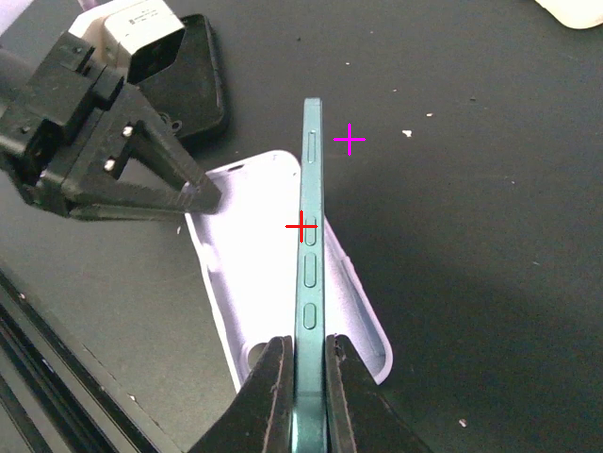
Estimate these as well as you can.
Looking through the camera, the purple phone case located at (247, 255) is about nine inches away.
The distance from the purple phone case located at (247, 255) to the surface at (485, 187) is six inches.
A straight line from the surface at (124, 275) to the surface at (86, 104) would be five inches long.
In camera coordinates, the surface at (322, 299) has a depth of four inches.
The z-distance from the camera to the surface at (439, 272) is seven inches.
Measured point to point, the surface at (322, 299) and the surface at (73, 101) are six inches apart.
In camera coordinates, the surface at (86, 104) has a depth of seven inches.
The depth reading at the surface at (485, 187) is eight inches.
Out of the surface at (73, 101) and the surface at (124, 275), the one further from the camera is the surface at (124, 275).
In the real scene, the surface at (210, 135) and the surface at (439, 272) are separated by seven inches, point to point.
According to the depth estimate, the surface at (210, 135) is eleven inches from the camera.
